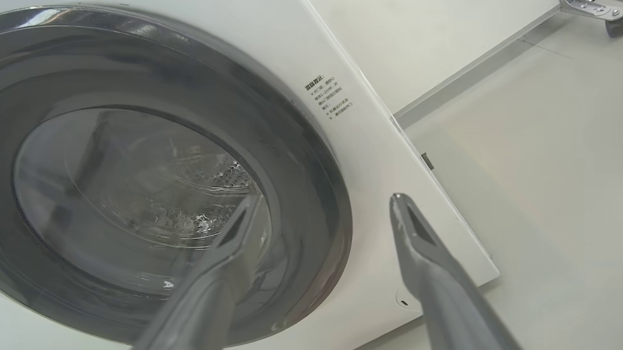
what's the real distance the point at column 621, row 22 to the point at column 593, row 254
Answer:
about 25.0 inches
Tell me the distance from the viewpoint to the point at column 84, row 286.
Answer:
about 18.1 inches
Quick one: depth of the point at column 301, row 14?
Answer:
about 12.2 inches
